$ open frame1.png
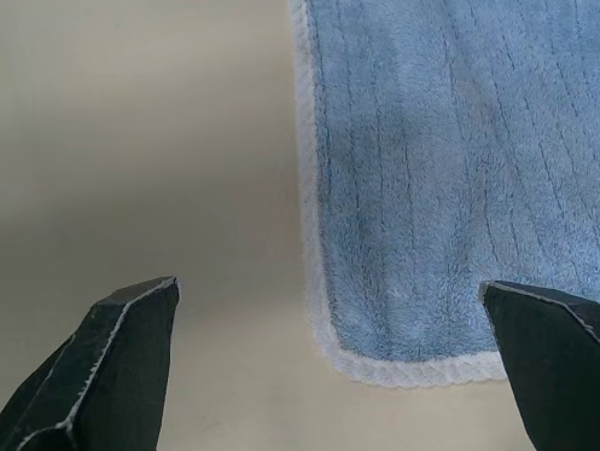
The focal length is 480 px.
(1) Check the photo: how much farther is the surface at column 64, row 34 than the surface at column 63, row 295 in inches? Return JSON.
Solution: {"answer_in": 1.3}
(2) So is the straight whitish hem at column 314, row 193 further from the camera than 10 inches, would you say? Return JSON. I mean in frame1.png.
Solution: {"answer": false}
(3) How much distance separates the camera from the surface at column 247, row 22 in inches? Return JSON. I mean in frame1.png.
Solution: {"answer_in": 8.3}
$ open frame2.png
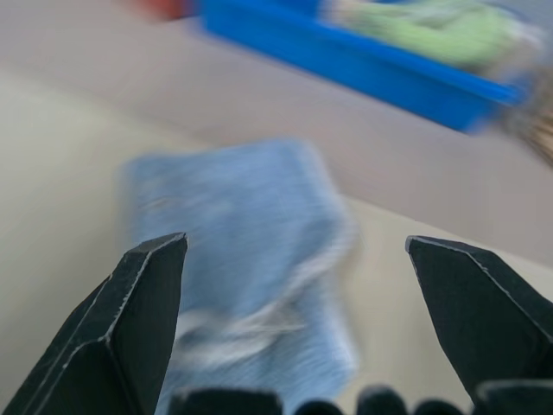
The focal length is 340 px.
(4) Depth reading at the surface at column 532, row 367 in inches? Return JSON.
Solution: {"answer_in": 2.4}
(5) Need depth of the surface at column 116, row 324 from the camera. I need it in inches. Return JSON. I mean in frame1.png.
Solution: {"answer_in": 2.7}
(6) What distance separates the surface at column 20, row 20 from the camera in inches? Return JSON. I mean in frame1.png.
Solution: {"answer_in": 7.8}
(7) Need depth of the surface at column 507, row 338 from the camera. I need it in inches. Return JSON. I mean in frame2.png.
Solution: {"answer_in": 2.5}
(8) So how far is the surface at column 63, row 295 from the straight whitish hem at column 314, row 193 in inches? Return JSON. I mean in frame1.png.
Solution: {"answer_in": 3.9}
